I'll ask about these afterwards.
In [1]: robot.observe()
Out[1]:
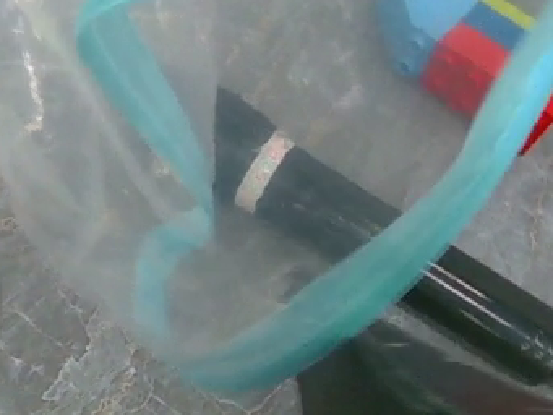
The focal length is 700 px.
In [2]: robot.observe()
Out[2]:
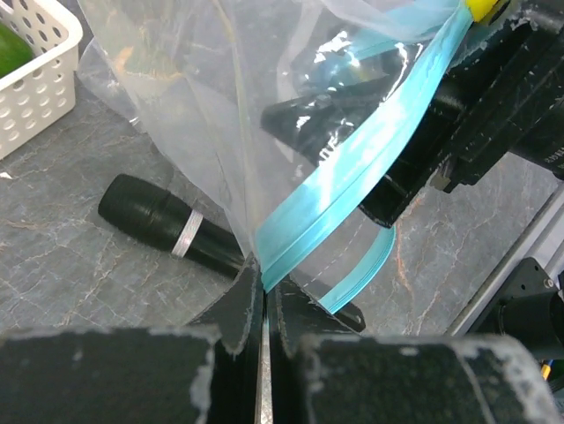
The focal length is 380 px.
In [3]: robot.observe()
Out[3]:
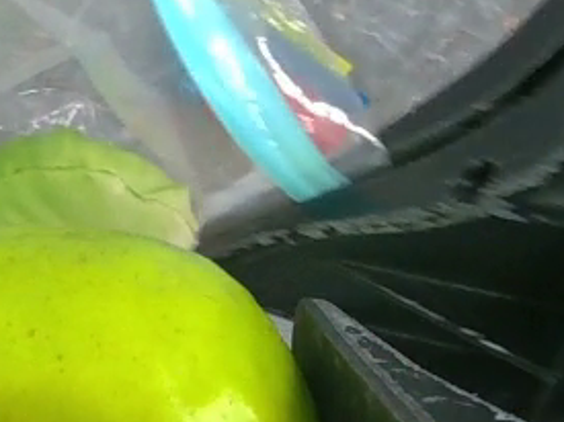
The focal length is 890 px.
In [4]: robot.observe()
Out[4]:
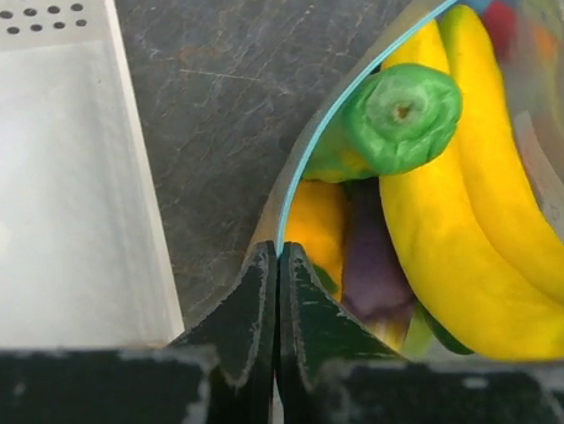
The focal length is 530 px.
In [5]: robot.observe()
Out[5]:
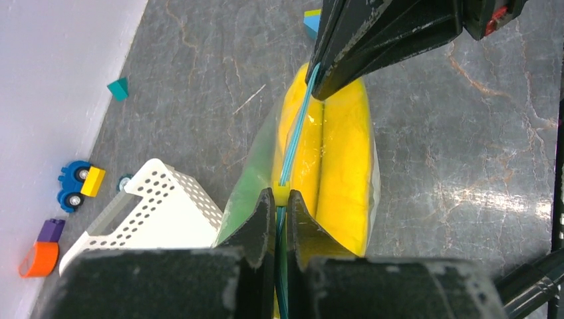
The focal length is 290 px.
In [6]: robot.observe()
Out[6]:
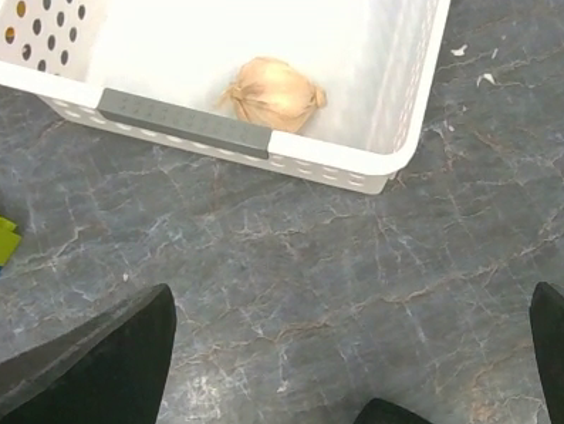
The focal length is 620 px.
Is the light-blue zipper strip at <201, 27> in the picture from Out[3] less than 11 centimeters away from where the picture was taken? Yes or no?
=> no
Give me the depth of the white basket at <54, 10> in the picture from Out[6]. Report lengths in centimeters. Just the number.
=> 34.6
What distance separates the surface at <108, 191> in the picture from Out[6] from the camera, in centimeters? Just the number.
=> 36.7
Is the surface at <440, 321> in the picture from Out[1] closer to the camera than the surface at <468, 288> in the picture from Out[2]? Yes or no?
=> yes
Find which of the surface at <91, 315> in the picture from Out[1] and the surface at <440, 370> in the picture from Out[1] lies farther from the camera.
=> surface at <91, 315> in the picture from Out[1]
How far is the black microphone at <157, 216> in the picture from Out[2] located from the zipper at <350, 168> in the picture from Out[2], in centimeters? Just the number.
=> 19.9
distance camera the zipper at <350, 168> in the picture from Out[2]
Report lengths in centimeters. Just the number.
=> 10.9
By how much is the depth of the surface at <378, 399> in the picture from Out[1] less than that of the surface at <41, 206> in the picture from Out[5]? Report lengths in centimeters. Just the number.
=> 41.6
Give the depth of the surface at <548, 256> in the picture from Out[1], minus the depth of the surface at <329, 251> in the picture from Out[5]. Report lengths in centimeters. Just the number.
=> 26.8
